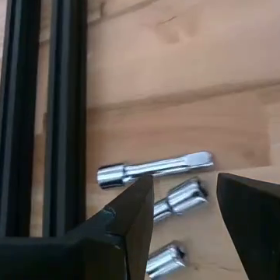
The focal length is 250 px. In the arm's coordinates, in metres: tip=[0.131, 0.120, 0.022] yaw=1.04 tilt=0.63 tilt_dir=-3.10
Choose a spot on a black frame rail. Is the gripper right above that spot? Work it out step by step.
Black frame rail: pixel (21, 117)
Spot straight below the gripper: (203, 186)
Offset right in the image ≈ -0.149 m
Offset up in the image ≈ 0.055 m
Image right, in the arm's axes = (cos(yaw), sin(yaw)) = (cos(1.04), sin(1.04)) = (0.506, 0.862)
Image up, in the arm's axes = (-sin(yaw), cos(yaw)) = (-0.862, 0.506)
Move = offset right × image right + offset up × image up = -0.149 × (0.506, 0.862) + 0.055 × (-0.862, 0.506) = (-0.123, -0.101) m
New position = tip + move = (0.131, 0.120) + (-0.123, -0.101) = (0.008, 0.019) m
Length of the move = √((-0.123)² + (-0.101)²) = 0.159 m
Lined up (within 0.02 m)? 0.159 ≥ 0.02, so no
